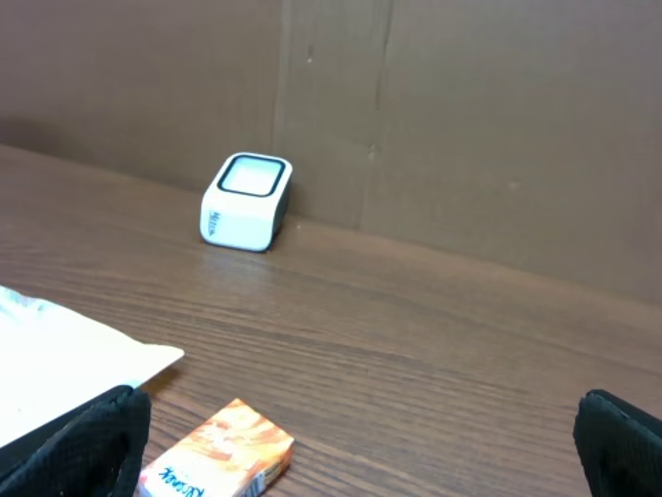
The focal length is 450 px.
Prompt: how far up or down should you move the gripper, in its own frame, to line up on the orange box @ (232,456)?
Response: Down by 147 mm.

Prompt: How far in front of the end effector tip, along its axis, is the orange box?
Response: 112 mm.

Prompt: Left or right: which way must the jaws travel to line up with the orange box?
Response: Left.

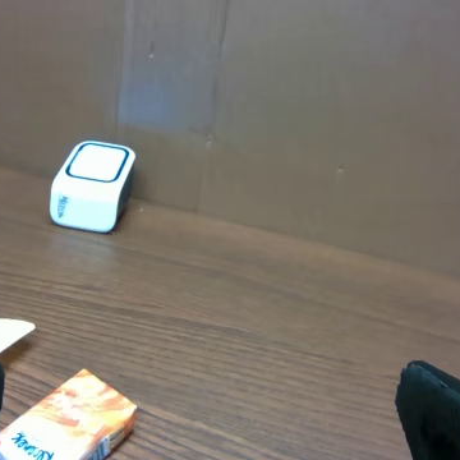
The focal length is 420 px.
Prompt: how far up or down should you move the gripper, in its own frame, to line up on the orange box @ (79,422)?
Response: Down by 147 mm.

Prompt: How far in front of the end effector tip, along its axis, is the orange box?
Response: 112 mm.

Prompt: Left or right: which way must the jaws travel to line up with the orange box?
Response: Left.

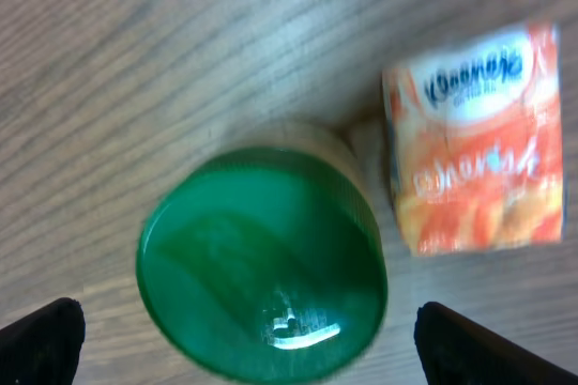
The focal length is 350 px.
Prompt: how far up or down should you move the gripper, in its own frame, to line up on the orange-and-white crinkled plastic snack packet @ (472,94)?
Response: Up by 53 mm.

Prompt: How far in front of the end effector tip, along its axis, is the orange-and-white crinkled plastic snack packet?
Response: 45 mm.

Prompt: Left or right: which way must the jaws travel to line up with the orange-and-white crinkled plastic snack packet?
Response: Right.

